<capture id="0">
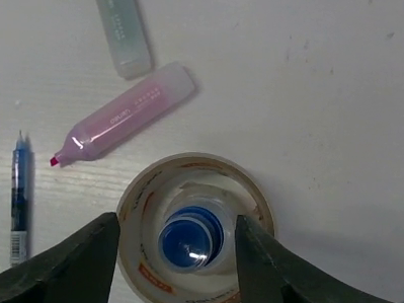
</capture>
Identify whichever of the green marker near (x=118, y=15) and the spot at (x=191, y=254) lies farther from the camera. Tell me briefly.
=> Farther: the green marker near (x=118, y=15)
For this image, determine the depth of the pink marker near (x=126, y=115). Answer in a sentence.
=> I'd estimate 248 mm.
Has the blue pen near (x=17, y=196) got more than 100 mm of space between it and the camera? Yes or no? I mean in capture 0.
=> Yes.
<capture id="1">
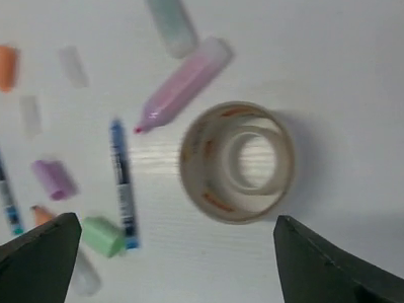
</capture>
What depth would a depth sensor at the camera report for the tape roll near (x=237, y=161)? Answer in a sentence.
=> It's about 318 mm away.
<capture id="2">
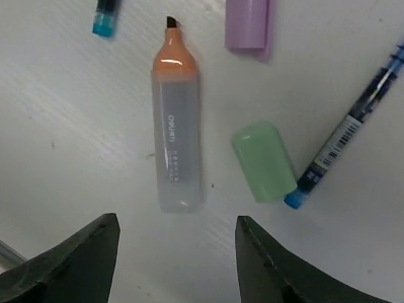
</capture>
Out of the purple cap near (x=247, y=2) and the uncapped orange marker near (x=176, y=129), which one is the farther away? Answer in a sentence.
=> The uncapped orange marker lies farther out.
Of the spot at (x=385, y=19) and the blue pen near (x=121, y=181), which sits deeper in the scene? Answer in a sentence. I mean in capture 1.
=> It would be the blue pen near (x=121, y=181).
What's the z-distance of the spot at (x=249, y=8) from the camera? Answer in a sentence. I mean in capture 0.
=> Its depth is about 262 mm.
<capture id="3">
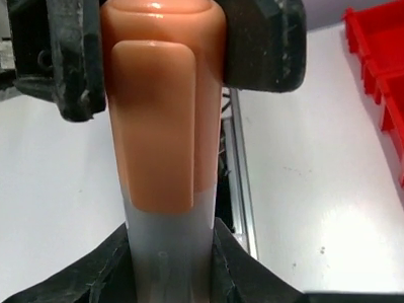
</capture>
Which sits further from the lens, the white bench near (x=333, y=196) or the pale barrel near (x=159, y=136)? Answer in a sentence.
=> The white bench, it's more distant.
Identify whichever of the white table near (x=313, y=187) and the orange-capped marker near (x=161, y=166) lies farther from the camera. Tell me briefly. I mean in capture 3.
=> The white table, I'd say.
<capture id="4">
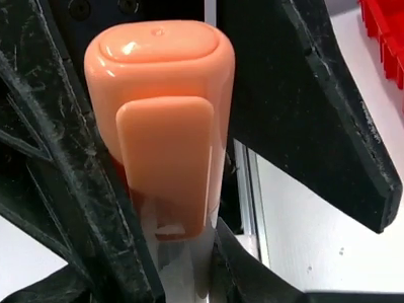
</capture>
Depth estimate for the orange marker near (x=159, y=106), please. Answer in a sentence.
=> That's 67 mm.
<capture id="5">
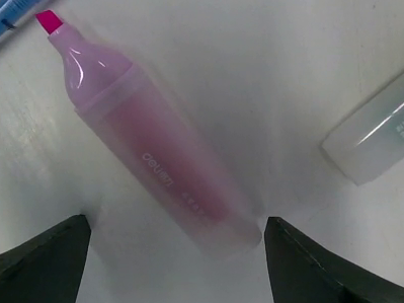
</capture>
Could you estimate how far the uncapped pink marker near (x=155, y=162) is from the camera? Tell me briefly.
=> About 133 mm.
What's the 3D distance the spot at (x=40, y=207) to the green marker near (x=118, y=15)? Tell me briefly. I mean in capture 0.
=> Approximately 134 mm.
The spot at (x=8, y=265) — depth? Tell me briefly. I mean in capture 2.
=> Depth: 247 mm.
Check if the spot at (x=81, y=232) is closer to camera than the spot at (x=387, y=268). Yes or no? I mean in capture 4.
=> Yes.
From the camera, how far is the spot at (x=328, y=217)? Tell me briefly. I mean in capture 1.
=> About 291 mm from the camera.
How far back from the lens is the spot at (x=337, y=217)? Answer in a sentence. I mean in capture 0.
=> It's about 238 mm away.
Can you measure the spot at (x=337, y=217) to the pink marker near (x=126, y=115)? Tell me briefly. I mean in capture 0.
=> 143 mm
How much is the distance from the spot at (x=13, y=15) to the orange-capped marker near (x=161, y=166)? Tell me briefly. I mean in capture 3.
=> 70 mm
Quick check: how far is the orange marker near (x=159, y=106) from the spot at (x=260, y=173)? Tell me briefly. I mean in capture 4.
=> Roughly 489 mm.
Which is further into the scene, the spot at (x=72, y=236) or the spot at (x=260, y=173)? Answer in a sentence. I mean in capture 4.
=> The spot at (x=260, y=173), it's more distant.
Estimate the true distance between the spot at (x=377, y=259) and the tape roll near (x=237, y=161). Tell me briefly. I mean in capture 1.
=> Straight line: 124 mm.
